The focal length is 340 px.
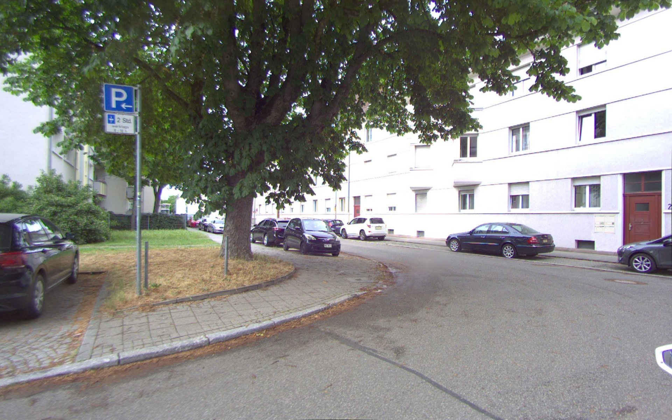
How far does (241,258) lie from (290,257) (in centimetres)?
275

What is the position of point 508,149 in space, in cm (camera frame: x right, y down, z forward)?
(945, -336, 1916)

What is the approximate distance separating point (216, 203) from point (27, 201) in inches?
457

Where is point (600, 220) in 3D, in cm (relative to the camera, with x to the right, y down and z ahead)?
(1149, 33, 1511)

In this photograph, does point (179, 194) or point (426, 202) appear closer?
point (179, 194)

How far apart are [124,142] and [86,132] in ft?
5.10

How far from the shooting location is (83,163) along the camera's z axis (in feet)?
94.8

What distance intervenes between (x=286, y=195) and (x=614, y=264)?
37.1 ft

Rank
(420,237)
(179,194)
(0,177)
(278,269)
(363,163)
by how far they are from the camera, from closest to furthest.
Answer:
(278,269), (179,194), (0,177), (420,237), (363,163)

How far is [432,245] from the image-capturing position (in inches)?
726

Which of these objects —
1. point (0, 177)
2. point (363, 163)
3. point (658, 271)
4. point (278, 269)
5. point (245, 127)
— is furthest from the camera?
point (363, 163)

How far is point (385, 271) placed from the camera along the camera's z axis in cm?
969

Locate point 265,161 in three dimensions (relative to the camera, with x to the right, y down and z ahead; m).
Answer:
(-1.63, -1.09, 7.66)

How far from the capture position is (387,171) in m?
28.1

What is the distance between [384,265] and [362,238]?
502 inches

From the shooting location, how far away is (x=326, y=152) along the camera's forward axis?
11.5 meters

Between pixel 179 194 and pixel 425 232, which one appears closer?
pixel 179 194

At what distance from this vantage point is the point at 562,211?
16.5 meters

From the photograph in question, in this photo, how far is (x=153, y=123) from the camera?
36.3 feet

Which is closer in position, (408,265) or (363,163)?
(408,265)

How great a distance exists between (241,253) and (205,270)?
1617 mm

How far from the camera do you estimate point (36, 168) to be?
656 inches

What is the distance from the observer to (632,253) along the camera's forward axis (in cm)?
1089
